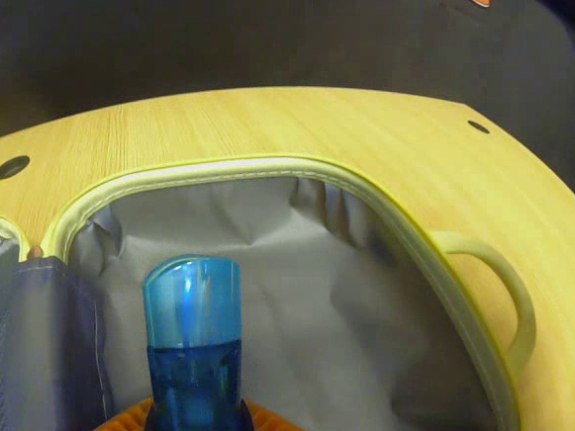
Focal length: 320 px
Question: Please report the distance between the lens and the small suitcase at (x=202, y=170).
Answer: 8.6 inches.

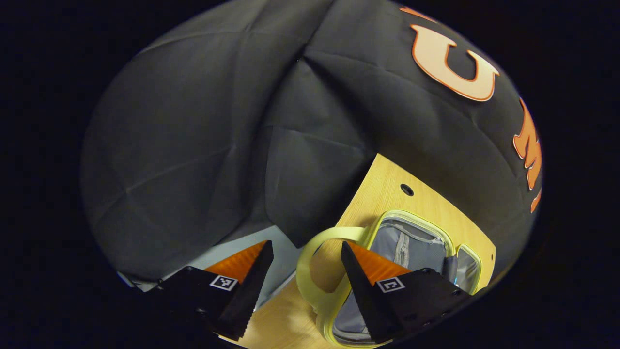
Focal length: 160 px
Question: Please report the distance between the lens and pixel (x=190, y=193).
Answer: 15.6 inches.

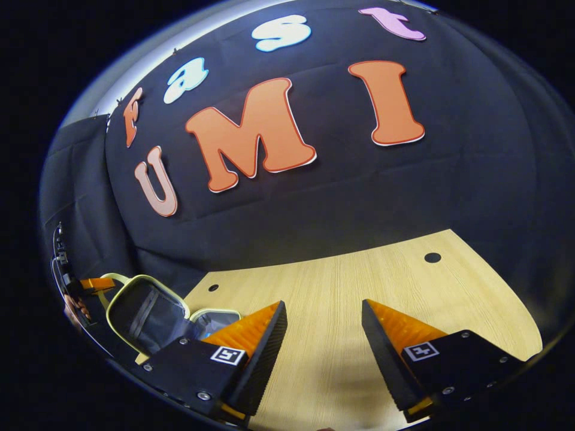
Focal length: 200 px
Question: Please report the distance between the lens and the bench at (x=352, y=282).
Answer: 19.4 inches.

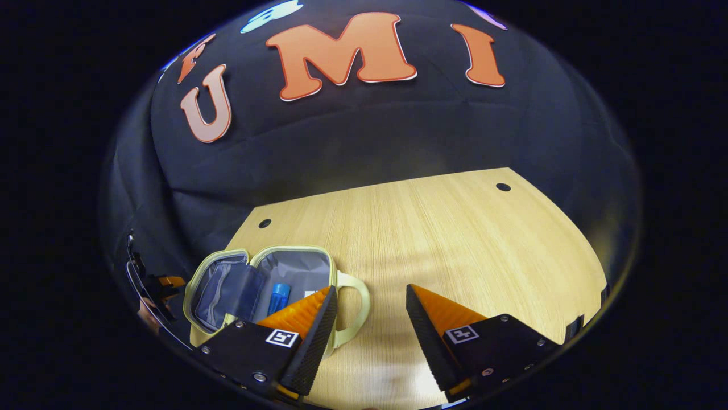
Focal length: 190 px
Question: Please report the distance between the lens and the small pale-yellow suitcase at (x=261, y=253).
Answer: 13.9 inches.

